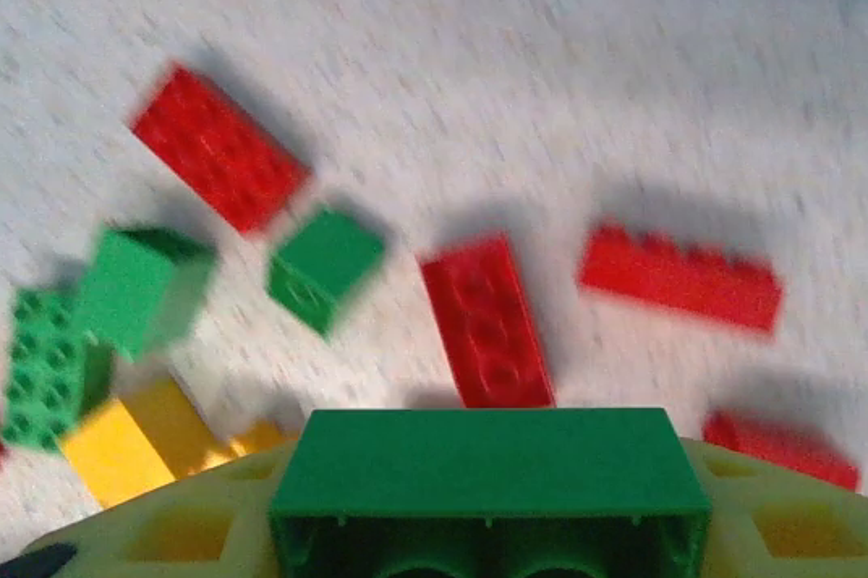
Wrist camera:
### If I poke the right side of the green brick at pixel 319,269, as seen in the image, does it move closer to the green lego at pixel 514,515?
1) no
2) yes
1

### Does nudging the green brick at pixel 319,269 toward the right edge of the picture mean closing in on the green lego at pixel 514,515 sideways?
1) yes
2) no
1

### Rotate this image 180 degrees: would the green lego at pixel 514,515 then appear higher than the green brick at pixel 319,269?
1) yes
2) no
1

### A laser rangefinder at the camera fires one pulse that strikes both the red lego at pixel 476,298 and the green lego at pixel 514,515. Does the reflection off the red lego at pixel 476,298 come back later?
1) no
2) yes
2

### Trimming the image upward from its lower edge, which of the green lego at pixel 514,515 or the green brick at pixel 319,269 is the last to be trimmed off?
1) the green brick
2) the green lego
1

